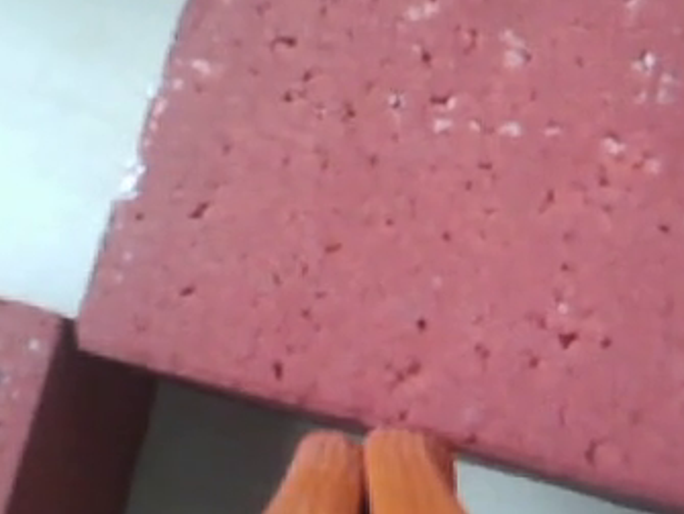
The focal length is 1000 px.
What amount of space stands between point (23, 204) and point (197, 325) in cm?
6.8

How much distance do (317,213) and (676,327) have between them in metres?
0.046

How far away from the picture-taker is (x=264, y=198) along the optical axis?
13.0 centimetres

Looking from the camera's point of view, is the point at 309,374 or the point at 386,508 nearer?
the point at 386,508

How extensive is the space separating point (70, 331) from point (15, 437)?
0.015 m

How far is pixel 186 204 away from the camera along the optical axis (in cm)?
13.1

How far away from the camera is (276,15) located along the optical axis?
0.450 ft

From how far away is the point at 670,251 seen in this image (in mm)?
123

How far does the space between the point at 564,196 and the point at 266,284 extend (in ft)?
0.128

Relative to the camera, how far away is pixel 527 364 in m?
0.122

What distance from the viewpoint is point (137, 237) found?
0.131 meters

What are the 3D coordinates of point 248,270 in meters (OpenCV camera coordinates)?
(-0.012, 0.002, 0.128)

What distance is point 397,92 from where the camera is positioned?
132 mm

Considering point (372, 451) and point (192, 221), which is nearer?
point (372, 451)

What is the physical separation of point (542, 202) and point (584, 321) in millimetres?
16

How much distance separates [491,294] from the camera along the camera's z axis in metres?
0.124

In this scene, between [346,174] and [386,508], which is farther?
[346,174]

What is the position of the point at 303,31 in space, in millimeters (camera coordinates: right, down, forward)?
(-5, -31, 136)

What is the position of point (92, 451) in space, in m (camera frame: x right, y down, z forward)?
(-0.036, 0.028, 0.148)

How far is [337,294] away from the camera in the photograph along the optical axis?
0.413 ft

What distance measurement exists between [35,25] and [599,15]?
0.107 metres
